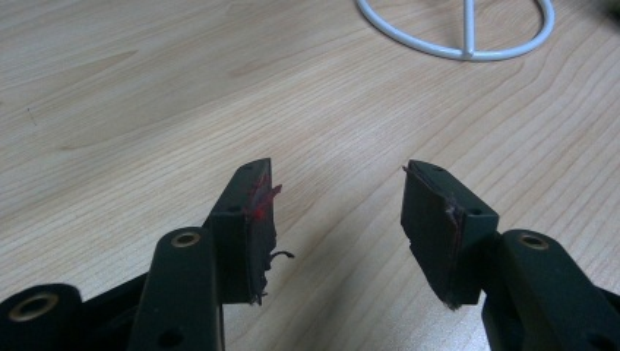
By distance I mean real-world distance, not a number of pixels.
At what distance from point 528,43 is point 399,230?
0.158m

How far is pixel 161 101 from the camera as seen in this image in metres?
0.167

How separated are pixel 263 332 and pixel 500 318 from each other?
0.074 m

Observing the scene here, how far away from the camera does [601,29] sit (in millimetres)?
213

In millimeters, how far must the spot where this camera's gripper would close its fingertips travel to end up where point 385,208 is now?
35

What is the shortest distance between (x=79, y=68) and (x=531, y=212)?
0.801ft

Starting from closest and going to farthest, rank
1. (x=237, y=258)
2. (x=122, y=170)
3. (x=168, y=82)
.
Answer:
1. (x=237, y=258)
2. (x=122, y=170)
3. (x=168, y=82)

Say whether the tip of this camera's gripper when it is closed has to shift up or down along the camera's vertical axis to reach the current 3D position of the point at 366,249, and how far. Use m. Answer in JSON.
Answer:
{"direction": "down", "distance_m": 0.027}

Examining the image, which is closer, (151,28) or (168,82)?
(168,82)

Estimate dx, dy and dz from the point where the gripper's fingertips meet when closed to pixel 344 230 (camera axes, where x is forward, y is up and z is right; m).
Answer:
(0.019, -0.020, 0.004)

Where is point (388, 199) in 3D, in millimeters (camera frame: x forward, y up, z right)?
(138, -10, 34)

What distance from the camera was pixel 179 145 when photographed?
152mm

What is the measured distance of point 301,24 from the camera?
8.17 inches

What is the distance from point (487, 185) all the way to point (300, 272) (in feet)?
0.306

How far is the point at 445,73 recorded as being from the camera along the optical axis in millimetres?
185

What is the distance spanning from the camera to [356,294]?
0.382 ft

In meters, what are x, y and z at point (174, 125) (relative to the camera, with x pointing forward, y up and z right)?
(0.158, 0.025, -0.068)

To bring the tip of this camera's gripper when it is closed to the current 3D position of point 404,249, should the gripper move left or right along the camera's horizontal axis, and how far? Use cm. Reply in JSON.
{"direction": "right", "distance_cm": 2.8}

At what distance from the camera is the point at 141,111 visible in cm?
16.3

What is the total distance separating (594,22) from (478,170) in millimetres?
170

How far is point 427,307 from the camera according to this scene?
4.51 inches

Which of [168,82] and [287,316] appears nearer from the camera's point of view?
[287,316]

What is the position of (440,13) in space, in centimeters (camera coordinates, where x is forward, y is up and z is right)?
(21.8, 11.2, 9.0)

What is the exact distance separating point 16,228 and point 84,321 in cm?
10.1

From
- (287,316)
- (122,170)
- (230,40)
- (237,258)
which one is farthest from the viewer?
(230,40)

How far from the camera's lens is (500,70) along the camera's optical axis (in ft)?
0.615

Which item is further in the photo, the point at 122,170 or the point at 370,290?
the point at 122,170
